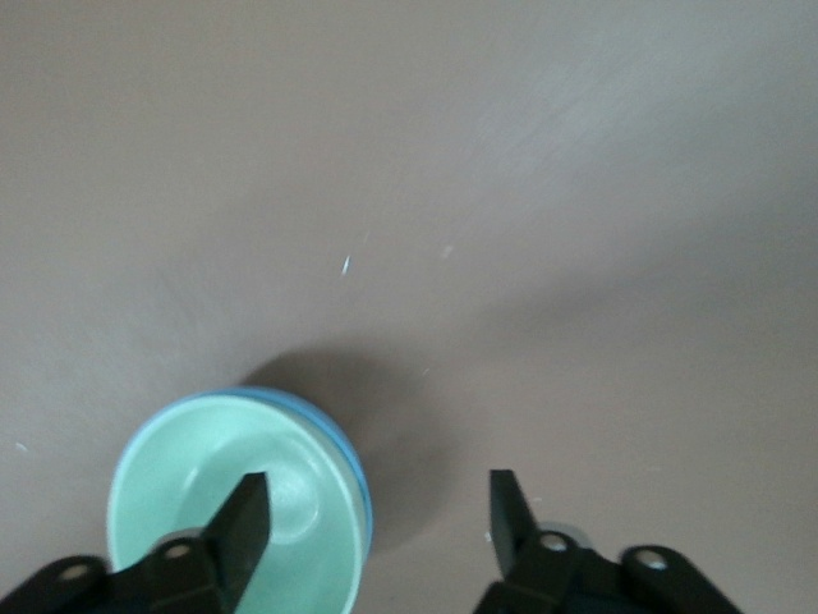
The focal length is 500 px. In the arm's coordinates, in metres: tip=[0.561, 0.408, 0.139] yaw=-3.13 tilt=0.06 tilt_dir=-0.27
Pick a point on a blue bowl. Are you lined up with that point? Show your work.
Blue bowl: pixel (354, 466)
Where the gripper would land: (404, 390)
Gap right in the image ≈ -0.022 m
Gap up in the image ≈ -0.028 m
Image right, in the arm's axes = (cos(yaw), sin(yaw)) = (cos(-3.13), sin(-3.13)) = (-1.000, -0.012)
Image up, in the arm's axes = (-sin(yaw), cos(yaw)) = (0.012, -1.000)
Move = gap right × image right + gap up × image up = -0.022 × (-1.000, -0.012) + (-0.028) × (0.012, -1.000) = (0.022, 0.028) m
New position = tip + move = (0.561, 0.408) + (0.022, 0.028) = (0.583, 0.436) m
Length of the move = √(0.022² + 0.028²) = 0.036 m
Lined up (within 0.02 m)? 0.036 ≥ 0.02, so no
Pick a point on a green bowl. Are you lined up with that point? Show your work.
Green bowl: pixel (297, 545)
Where the gripper would land: (404, 390)
Gap right in the image ≈ -0.061 m
Gap up in the image ≈ -0.084 m
Image right, in the arm's axes = (cos(yaw), sin(yaw)) = (cos(-3.13), sin(-3.13)) = (-1.000, -0.012)
Image up, in the arm's axes = (-sin(yaw), cos(yaw)) = (0.012, -1.000)
Move = gap right × image right + gap up × image up = -0.061 × (-1.000, -0.012) + (-0.084) × (0.012, -1.000) = (0.060, 0.085) m
New position = tip + move = (0.561, 0.408) + (0.060, 0.085) = (0.621, 0.493) m
Length of the move = √(0.060² + 0.085²) = 0.104 m
Lined up (within 0.02 m)? 0.104 ≥ 0.02, so no
